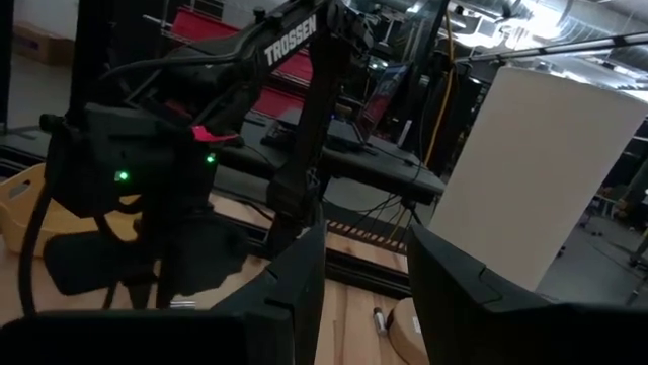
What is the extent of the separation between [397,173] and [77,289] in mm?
767

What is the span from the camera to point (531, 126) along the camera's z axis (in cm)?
35.5

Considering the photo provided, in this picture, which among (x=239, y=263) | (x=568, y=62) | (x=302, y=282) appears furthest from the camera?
(x=568, y=62)

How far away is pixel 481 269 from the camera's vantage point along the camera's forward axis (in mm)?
73

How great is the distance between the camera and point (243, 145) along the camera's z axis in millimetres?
912

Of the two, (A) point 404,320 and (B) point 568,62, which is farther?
(B) point 568,62

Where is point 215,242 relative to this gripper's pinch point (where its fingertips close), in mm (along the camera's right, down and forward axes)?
(-114, 35, 196)

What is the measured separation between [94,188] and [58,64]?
4785mm

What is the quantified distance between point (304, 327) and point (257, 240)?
0.553m

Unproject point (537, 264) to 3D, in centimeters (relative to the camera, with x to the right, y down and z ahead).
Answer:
(25.4, 9.5, 39.3)

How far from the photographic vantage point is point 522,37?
394.2 cm

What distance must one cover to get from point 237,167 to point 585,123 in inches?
29.11

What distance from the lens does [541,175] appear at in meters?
0.359

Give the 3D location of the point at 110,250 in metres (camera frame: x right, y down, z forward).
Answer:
(-0.185, 0.056, 0.280)

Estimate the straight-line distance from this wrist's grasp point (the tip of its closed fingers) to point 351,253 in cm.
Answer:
60.8

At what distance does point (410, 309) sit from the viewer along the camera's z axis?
1.745 ft

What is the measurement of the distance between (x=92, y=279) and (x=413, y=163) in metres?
0.948

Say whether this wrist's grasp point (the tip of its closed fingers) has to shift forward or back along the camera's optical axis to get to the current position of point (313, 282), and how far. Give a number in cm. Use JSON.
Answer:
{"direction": "back", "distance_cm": 2.9}

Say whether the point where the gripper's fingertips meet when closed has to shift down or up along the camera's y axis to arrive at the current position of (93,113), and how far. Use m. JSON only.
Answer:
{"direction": "up", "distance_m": 0.066}

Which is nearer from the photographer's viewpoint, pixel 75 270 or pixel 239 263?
pixel 75 270

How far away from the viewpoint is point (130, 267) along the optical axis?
0.289 meters

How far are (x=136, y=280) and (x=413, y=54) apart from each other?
1.044 meters

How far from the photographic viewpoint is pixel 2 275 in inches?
14.93

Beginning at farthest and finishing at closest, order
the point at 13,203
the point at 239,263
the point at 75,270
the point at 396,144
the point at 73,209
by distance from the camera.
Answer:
the point at 396,144
the point at 13,203
the point at 239,263
the point at 75,270
the point at 73,209

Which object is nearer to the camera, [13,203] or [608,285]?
[13,203]

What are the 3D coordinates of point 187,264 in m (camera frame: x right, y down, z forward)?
(-0.122, 0.070, 0.289)

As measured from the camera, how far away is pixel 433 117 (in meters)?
1.267
